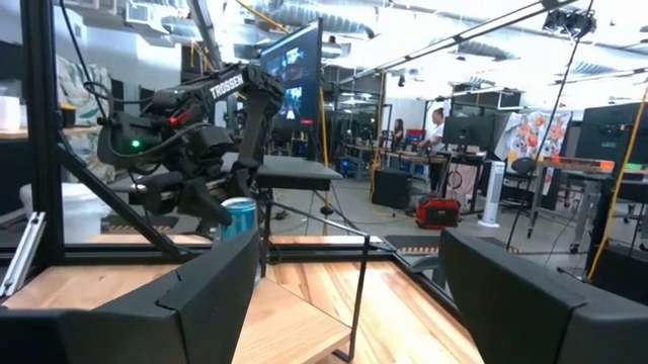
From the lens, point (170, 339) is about 0.06 m away.
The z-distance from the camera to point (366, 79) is 5.55 m.
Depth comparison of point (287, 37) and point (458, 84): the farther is point (458, 84).
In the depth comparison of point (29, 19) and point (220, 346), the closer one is point (220, 346).
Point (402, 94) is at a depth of 5.55 m.
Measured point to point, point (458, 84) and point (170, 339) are 6.11 m apart.
